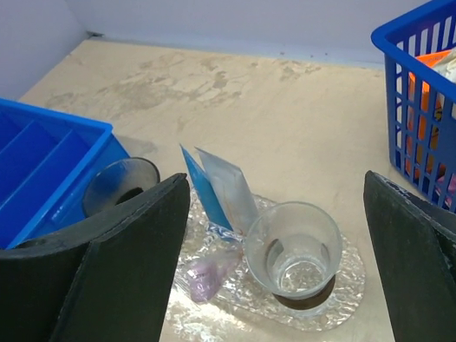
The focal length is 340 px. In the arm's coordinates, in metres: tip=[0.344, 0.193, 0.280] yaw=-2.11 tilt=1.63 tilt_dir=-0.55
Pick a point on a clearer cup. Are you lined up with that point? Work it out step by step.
Clearer cup: at (293, 244)
Going straight down, the gripper lands at: (317, 333)
Gap right in the image ≈ -0.015 m
Gap up in the image ≈ 0.072 m
Image right, in the arm's axes = (cos(yaw), sin(yaw)) = (cos(-2.11), sin(-2.11)) = (-0.513, -0.858)
Image up, in the arm's axes = (-sin(yaw), cos(yaw)) = (0.858, -0.513)
Move = gap right * image right + gap up * image up = -0.015 * (-0.513, -0.858) + 0.072 * (0.858, -0.513) = (0.069, -0.024) m
Target = tip + move = (0.344, 0.193) + (0.069, -0.024) = (0.413, 0.169) m
Distance to move = sqrt(0.069^2 + (-0.024)^2) = 0.073 m
Lined up (within 0.02 m)? 0.073 >= 0.02, so no
